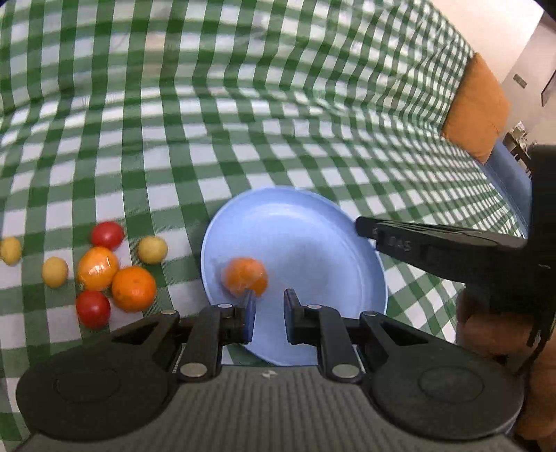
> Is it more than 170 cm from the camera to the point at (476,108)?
no
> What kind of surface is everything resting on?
A green and white checkered cloth
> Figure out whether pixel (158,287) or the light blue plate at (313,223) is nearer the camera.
Out of the light blue plate at (313,223) and pixel (158,287), closest to the camera is pixel (158,287).
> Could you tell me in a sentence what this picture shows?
A black gripper reaches over a table with a light blue dish holding one round orange item, while several small round fruit-like items sit to the left.
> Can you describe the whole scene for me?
A table is covered with a green and white checkered cloth, and a light blue round dish with a single orange item in it sits near the middle. To the left are several small round items in red, orange and tan that look like fruits. Black gripper parts fill the bottom and right of the view, and someone's hand can be seen at the right edge.
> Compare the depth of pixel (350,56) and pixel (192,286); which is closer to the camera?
Between pixel (350,56) and pixel (192,286), the one closer to the camera is pixel (192,286).
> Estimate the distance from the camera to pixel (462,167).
Pixel (462,167) lies at roughly 73.3 cm from the camera.
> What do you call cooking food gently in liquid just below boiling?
Simmering
